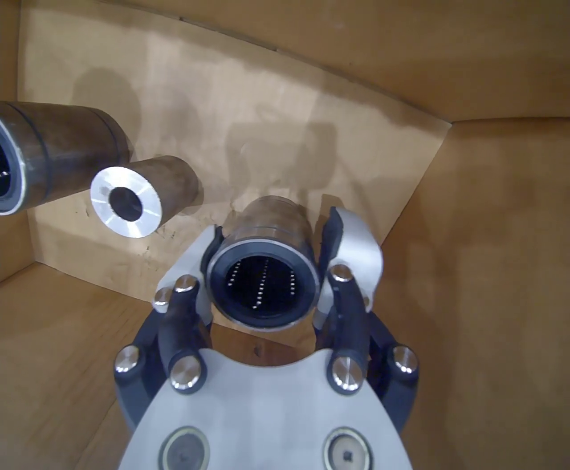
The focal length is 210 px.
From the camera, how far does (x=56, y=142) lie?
9.4 cm

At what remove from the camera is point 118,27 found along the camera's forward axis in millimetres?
112

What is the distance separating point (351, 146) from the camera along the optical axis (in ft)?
0.429

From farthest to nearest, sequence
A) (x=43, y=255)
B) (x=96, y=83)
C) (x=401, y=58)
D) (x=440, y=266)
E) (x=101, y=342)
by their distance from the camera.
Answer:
(x=43, y=255), (x=101, y=342), (x=96, y=83), (x=440, y=266), (x=401, y=58)

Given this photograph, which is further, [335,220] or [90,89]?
[90,89]

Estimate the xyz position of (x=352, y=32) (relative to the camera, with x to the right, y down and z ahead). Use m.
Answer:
(0.028, -0.071, 0.072)

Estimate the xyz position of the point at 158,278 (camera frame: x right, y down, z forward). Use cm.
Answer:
(-10.3, 4.6, 18.4)

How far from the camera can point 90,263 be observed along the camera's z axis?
183mm

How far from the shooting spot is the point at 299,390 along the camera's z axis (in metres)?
0.054

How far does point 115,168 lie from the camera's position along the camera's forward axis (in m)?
0.098

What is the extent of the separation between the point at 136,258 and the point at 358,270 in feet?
0.585

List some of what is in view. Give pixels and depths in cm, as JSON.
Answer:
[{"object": "metal bearing", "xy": [264, 285], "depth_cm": 10.1}]

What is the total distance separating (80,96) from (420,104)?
8.30 inches

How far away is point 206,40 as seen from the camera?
0.372 ft

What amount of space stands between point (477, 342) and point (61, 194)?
0.203 metres

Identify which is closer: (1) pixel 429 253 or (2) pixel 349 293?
(2) pixel 349 293

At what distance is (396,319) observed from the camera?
118mm

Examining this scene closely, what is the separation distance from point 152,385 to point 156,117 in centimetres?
14.3
